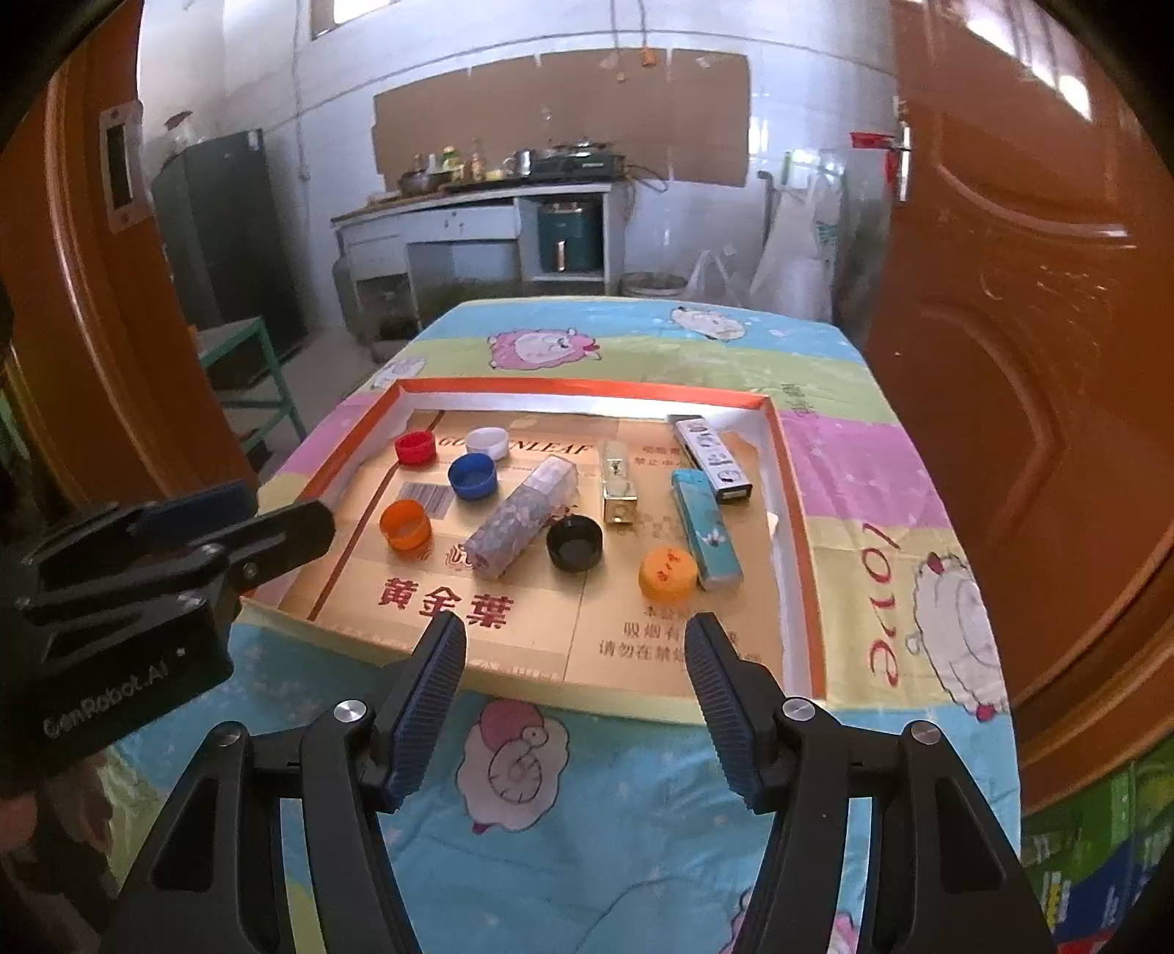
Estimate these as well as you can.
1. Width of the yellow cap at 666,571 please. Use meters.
Around 0.030 meters.
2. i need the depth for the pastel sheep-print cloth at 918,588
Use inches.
Around 8.4 inches.
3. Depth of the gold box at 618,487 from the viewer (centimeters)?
Around 24.9 centimeters.
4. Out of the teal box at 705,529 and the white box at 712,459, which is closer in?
The teal box.
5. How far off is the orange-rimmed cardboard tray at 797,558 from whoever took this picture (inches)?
Around 8.4 inches.
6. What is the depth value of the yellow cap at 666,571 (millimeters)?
Around 219 millimeters.
